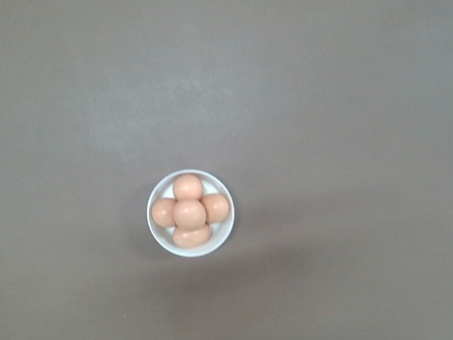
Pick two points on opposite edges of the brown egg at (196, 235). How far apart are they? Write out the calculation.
True size: about 5.1 cm
Opposite edges: (173, 238), (210, 234)
Apparent size = sqrt((210 - 173)^2 + (238 - 234)^2) = 37 px
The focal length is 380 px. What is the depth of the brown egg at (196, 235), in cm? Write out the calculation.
Depth = focal length * true size / apparent size = 380 * 5.1 / 37 = 52.4 cm
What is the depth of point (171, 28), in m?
0.52
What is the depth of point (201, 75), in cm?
52.5
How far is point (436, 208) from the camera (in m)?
0.56
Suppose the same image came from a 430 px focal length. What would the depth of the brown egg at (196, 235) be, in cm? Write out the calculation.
Depth = focal length * true size / apparent size = 430 * 5.1 / 37 = 59.3 cm
